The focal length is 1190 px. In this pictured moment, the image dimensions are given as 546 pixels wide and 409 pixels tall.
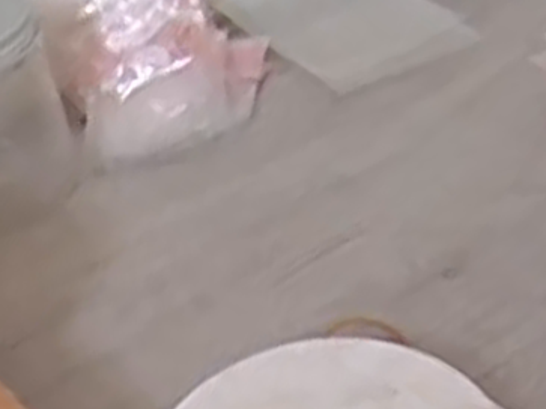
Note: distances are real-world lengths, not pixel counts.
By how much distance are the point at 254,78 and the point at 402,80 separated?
9.1 centimetres

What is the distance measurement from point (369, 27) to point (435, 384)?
0.33 m

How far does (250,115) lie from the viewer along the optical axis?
692mm

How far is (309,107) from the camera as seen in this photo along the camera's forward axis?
27.07 inches

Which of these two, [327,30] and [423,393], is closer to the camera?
[423,393]

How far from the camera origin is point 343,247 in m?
0.58

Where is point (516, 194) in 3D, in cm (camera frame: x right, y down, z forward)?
(12.3, -0.5, 59.6)

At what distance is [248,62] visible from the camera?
72.6 centimetres

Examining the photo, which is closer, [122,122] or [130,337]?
[130,337]

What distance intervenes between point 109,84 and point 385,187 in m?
0.18

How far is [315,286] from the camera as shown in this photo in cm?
56.4

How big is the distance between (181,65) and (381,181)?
0.459ft

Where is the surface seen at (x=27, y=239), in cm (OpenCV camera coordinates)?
(-12.9, 1.9, 63.4)

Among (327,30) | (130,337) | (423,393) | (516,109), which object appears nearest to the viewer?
(423,393)

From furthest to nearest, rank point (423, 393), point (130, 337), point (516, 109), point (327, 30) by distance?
point (327, 30) > point (516, 109) > point (130, 337) > point (423, 393)

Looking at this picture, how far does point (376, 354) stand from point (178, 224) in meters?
0.18

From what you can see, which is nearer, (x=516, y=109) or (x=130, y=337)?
(x=130, y=337)

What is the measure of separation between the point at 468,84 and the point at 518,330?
0.19 metres

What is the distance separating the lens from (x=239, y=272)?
22.87 inches

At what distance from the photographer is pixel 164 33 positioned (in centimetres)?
68.1

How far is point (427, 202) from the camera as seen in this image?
0.60 meters

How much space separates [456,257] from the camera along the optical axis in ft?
1.86

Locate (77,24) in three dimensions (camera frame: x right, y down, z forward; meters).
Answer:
(-0.118, -0.109, 0.722)
